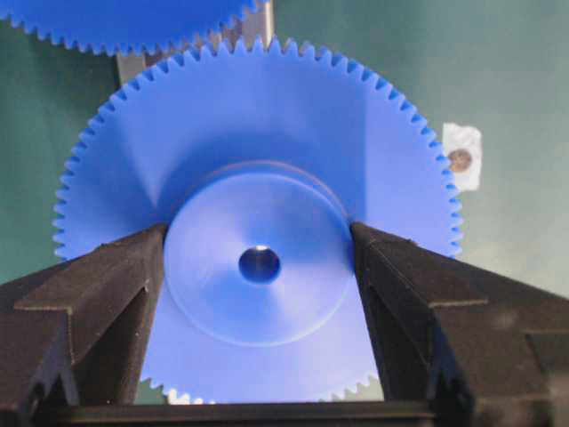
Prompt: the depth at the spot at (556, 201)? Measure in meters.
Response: It's 0.267 m away.

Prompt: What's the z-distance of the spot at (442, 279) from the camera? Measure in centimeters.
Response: Maybe 10.6 cm.

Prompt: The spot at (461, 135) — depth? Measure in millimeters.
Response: Somewhere near 256 mm.

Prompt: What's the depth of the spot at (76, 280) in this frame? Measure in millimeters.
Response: Its depth is about 112 mm.

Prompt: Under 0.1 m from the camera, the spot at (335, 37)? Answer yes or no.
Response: no

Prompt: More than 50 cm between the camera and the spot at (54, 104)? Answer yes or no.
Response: no

